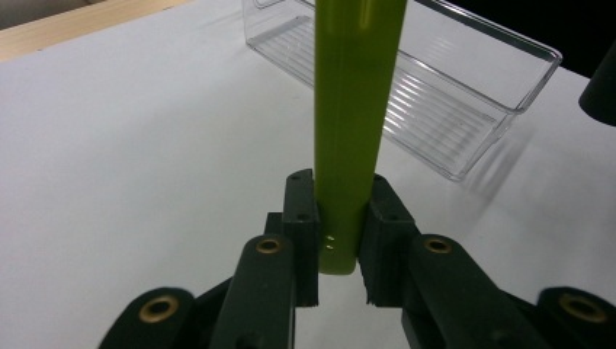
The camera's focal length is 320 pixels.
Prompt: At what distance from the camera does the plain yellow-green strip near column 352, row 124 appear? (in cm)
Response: 7.2 cm

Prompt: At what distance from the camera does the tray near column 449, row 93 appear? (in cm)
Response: 31.9 cm

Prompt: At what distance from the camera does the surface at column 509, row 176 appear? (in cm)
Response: 26.5 cm

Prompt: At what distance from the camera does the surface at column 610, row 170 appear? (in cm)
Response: 28.1 cm

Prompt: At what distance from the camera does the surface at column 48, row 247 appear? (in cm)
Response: 19.0 cm

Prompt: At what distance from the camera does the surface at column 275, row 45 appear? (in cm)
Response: 33.3 cm

